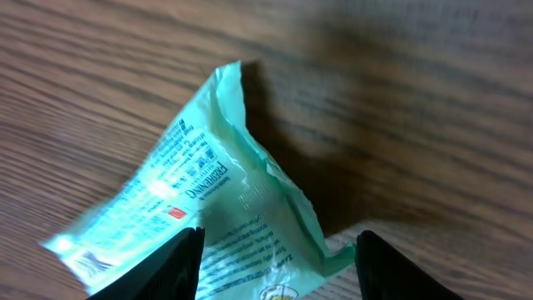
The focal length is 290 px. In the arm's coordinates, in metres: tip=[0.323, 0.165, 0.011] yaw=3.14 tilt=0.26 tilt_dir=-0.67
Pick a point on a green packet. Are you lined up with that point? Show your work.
Green packet: at (208, 198)
Spot straight below the gripper: (280, 243)
Offset right in the picture ≈ -0.026 m
Offset up in the picture ≈ 0.013 m
Picture right, in the arm's axes = (cos(yaw), sin(yaw)) = (cos(3.14), sin(3.14)) = (-1.000, 0.002)
Picture up, in the arm's axes = (-sin(yaw), cos(yaw)) = (-0.002, -1.000)
Move = offset right · picture right + offset up · picture up = -0.026 · (-1.000, 0.002) + 0.013 · (-0.002, -1.000) = (0.026, -0.013) m
Goal = tip + move = (0.323, 0.165) + (0.026, -0.013) = (0.349, 0.152) m
Length of the move = √(0.026² + (-0.013)²) = 0.029 m
Lined up (within 0.02 m)? 0.029 ≥ 0.02, so no
